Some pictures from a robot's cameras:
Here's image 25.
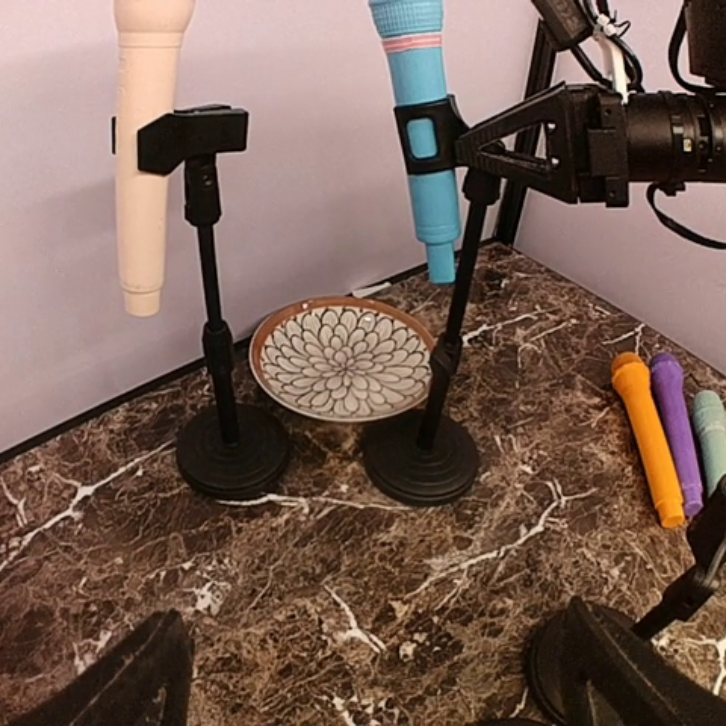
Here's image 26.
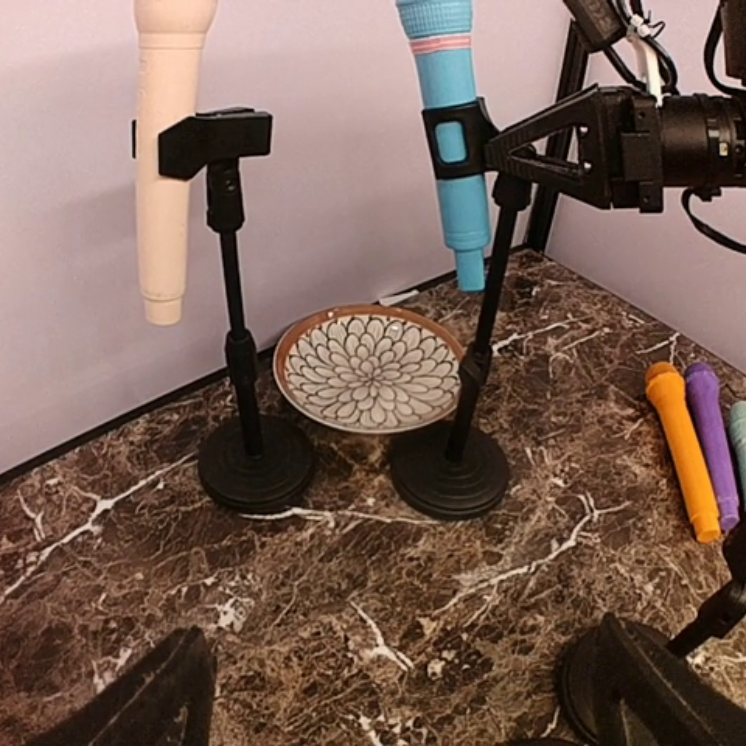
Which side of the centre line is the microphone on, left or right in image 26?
left

